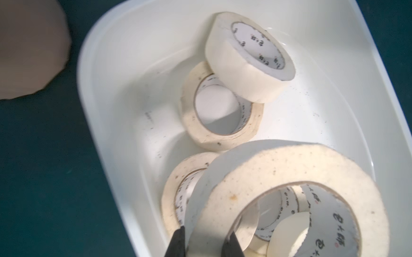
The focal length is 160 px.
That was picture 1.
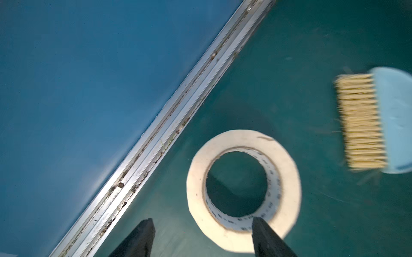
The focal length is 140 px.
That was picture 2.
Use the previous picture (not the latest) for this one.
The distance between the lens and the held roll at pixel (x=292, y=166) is 7.5 cm.
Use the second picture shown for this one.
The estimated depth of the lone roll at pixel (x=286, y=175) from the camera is 14.3 cm.
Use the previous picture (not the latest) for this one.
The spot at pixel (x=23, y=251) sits 19.2 cm from the camera.
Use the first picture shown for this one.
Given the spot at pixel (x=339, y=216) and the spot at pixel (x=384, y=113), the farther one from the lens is the spot at pixel (x=384, y=113).
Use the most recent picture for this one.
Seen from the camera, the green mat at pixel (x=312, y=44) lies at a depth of 19.8 cm.
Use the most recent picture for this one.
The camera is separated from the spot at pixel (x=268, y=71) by 19.9 cm.
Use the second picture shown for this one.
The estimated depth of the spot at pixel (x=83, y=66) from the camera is 10.6 cm.
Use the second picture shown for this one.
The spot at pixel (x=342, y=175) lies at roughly 17.3 cm from the camera.
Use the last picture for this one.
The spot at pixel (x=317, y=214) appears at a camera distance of 17.0 cm.
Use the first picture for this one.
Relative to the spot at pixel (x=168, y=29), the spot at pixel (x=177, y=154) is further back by 4.5 cm.
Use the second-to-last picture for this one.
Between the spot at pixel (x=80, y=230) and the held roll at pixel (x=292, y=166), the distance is 26.3 cm.
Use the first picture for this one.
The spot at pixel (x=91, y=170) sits 21.0 cm from the camera.
